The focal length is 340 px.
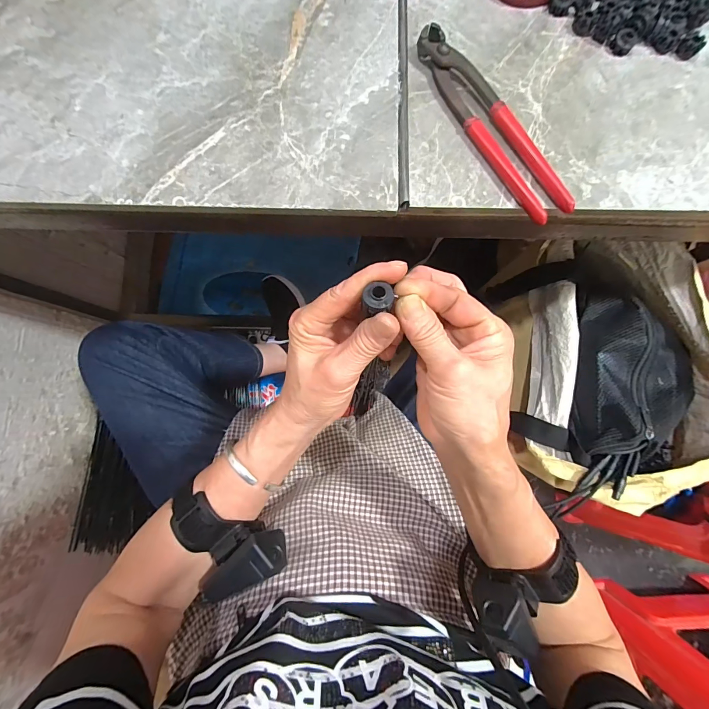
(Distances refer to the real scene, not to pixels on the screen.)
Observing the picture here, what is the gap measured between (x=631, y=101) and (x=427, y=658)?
48.5 cm

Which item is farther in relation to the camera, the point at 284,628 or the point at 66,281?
the point at 66,281

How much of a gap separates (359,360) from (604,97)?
0.34 m

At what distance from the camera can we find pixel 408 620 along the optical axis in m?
0.28

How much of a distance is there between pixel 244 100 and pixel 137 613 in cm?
43.0

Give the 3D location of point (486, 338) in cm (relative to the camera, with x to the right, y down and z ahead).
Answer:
(8.5, -1.1, 21.8)

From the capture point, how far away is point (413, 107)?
0.31 metres

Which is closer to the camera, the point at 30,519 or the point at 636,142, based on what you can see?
the point at 636,142

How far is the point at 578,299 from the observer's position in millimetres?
499

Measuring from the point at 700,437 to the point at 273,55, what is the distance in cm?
66.9

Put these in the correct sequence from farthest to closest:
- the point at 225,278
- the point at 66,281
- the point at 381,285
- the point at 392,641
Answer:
the point at 225,278
the point at 66,281
the point at 392,641
the point at 381,285

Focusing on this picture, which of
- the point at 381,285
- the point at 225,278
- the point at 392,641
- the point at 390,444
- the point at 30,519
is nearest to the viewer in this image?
the point at 381,285

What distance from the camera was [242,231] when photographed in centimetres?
100.5

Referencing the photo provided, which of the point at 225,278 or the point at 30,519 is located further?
the point at 225,278

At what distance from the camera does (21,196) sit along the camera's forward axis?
0.963 ft

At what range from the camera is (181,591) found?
277 millimetres

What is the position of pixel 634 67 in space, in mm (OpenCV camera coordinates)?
(258, -265, 314)

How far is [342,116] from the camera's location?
12.09 inches

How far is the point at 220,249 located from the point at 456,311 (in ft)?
3.17

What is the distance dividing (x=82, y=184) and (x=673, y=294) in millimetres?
679

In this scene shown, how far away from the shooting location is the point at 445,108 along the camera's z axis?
1.012ft

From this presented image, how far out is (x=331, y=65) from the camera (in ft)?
1.03

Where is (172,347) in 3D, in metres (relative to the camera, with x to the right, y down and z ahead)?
(-0.292, -0.012, 0.545)
